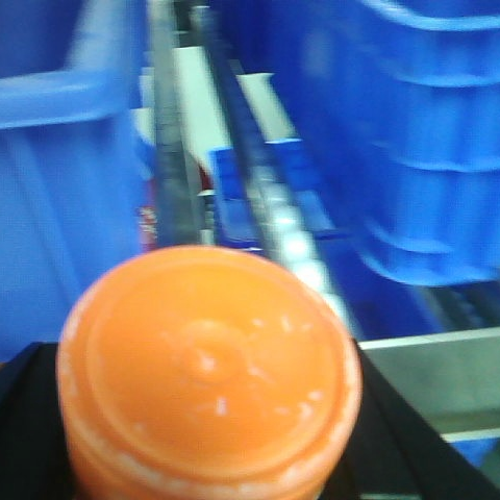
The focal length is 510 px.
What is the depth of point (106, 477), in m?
0.072
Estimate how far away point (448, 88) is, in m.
0.265
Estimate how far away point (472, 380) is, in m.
0.288
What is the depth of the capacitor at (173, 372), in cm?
8.1
